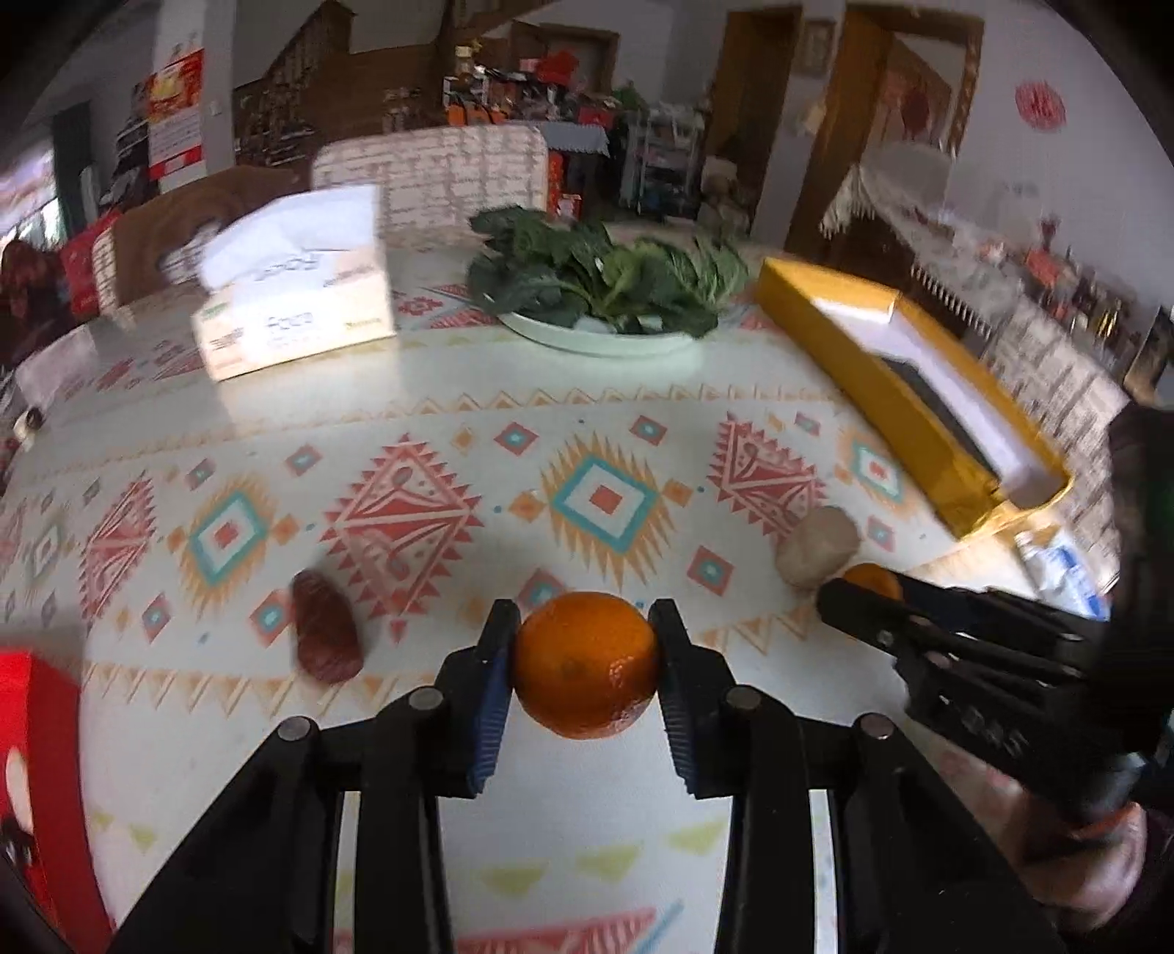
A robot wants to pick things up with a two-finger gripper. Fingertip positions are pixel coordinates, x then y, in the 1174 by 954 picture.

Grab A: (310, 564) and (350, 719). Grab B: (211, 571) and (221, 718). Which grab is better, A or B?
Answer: A

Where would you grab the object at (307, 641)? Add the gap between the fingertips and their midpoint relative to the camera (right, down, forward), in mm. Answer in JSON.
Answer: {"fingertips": [[281, 647], [390, 616]], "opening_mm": 45, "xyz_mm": [-89, 49, 138]}

